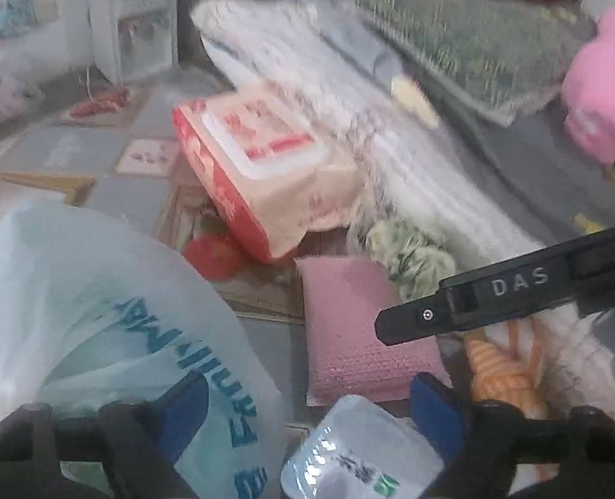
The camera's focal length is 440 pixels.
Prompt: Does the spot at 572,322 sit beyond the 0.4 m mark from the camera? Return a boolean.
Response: False

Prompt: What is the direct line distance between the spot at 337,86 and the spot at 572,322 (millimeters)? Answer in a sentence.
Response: Going straight from the spot at 337,86 to the spot at 572,322 covers 268 mm.

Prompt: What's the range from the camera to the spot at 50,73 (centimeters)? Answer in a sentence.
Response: The spot at 50,73 lies at roughly 140.4 cm from the camera.

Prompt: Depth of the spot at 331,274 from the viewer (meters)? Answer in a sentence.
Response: The distance between the lens and the spot at 331,274 is 0.289 m.

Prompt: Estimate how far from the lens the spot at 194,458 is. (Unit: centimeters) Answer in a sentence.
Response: Along the camera's viewing axis, the spot at 194,458 is 15.7 cm out.

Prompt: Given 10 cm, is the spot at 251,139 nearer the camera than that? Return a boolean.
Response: False

